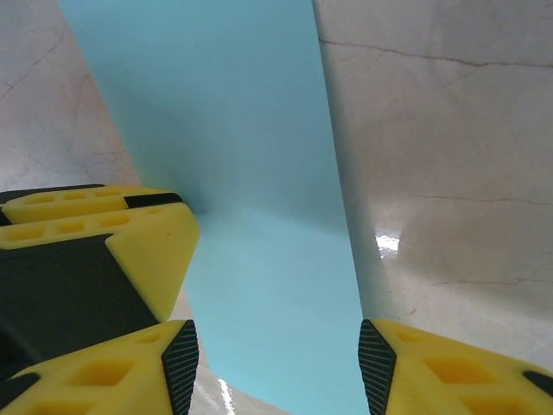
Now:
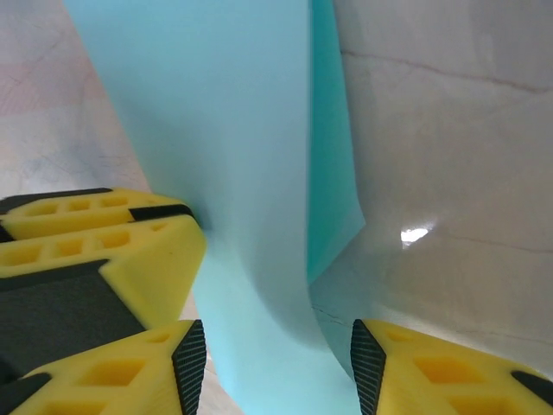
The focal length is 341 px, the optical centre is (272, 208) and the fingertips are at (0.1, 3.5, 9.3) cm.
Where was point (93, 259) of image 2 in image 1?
[97, 234]
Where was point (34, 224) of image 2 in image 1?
[34, 210]
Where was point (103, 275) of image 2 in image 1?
[108, 246]
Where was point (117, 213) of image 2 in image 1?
[114, 201]
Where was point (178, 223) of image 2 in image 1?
[173, 208]
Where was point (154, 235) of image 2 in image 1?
[152, 216]
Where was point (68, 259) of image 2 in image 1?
[73, 234]
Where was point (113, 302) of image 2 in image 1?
[117, 273]
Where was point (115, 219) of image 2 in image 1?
[112, 205]
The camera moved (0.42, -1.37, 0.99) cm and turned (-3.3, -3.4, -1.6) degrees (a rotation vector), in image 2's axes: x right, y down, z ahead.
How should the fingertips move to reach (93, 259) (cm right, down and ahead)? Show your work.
Match in image 1: (97, 234)
Lens distortion: small
Without the rotation = (97, 234) rotated by (3.3, 3.4, 1.6) degrees = (122, 209)
Shift in y = 209 - 259 = -50 px
Pixels from centre = 209 - 208 = 1 px
Depth = (focal length · move down - pixels from centre · move ahead) / shift = (341 · (-1.37) - 1 · 0.99) / (-50) = (-467.17 - 0.99) / (-50) = -468.16 / (-50) = 9.4 cm
Right of the camera = (x - centre x) · depth / focal length = (93 - 272) · 9.4 / 341 = -4.9 cm
Down from the camera = (y - centre y) · depth / focal length = (259 - 208) · 9.4 / 341 = 1.4 cm
From the fingertips = (right, down, depth) - fingertips = (-4.9, 1.4, 9.4) - (0.1, 3.5, 9.3) = (-5.0, -2.1, 0.1) cm
Between the fingers? no
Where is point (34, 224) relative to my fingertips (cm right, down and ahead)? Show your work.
Match in image 1: (34, 210)
Lens distortion: small
Without the rotation = (34, 210) rotated by (3.3, 3.4, 1.6) degrees = (63, 185)
Shift in y = 185 - 224 = -39 px
Pixels from centre = 185 - 208 = -23 px
Depth = (focal length · move down - pixels from centre · move ahead) / shift = (341 · (-1.37) - (-23) · 0.99) / (-39) = (-467.17 - (-22.77)) / (-39) = -444.4 / (-39) = 11.4 cm
Right of the camera = (x - centre x) · depth / focal length = (34 - 272) · 11.4 / 341 = -8.0 cm
Down from the camera = (y - centre y) · depth / focal length = (224 - 208) · 11.4 / 341 = 0.5 cm
From the fingertips = (right, down, depth) - fingertips = (-8.0, 0.5, 11.4) - (0.1, 3.5, 9.3) = (-8.1, -3.0, 2.1) cm
Between the fingers? no
